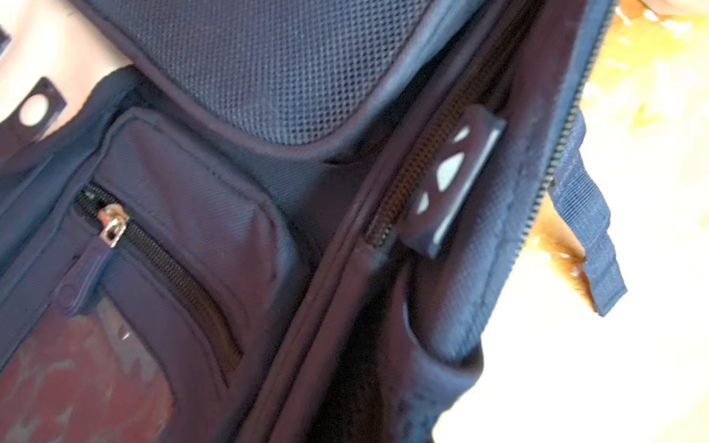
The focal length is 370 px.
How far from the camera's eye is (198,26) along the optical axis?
0.402 ft

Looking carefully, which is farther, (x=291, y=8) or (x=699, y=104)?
(x=699, y=104)

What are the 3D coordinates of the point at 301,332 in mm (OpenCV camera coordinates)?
(-12, 25, 97)

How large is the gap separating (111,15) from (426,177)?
13.6cm

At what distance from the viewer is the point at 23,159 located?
17.2 centimetres

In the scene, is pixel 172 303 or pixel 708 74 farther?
pixel 708 74

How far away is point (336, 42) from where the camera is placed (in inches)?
3.96

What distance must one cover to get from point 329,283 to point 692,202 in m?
0.270

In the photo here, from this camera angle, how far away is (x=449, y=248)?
75 mm

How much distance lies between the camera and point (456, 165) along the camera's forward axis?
75 millimetres

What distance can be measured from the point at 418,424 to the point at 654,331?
24.4cm

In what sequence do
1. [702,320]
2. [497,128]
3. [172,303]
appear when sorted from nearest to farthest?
[497,128], [172,303], [702,320]

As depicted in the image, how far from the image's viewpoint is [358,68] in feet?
0.318

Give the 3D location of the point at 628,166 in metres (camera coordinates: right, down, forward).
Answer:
(0.185, -0.034, 0.232)

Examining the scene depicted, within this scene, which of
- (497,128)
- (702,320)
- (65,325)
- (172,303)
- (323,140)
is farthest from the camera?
(702,320)

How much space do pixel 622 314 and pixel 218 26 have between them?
26.9 centimetres

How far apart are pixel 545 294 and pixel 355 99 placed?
199mm

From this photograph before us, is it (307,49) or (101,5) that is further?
(101,5)

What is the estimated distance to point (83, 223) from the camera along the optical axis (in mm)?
165

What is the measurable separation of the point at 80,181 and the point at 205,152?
0.228 feet

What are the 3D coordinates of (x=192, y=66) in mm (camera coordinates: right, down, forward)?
(-51, -46, 121)

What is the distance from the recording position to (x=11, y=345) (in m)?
0.175

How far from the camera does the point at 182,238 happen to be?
14.1 cm
